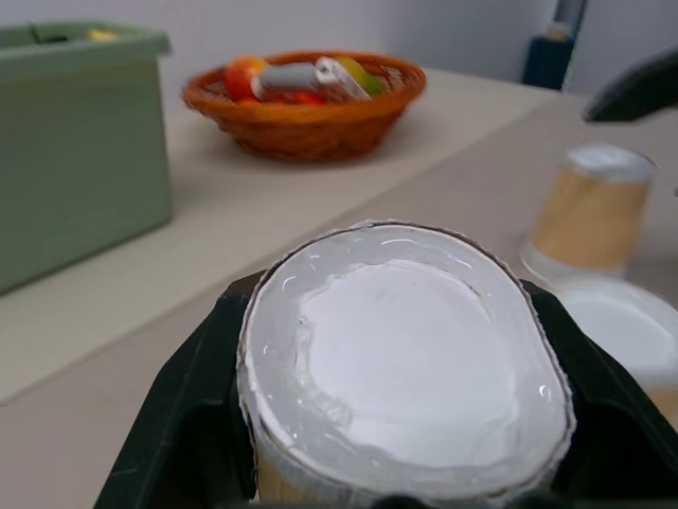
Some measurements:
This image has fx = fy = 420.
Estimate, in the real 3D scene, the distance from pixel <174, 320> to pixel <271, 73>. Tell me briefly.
The Euclidean distance from pixel <174, 320> to pixel <271, 73> measures 318 mm.
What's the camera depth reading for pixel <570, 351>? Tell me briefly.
Looking through the camera, pixel <570, 351> is about 62 mm away.
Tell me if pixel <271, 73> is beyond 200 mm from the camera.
yes
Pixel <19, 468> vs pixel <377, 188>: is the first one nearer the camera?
yes
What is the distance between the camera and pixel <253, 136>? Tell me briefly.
Judging by eye, pixel <253, 136> is 425 mm from the camera.
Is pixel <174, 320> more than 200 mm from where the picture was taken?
yes
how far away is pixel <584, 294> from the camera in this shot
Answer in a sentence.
The distance from the camera to pixel <584, 294> comes out to 163 mm.
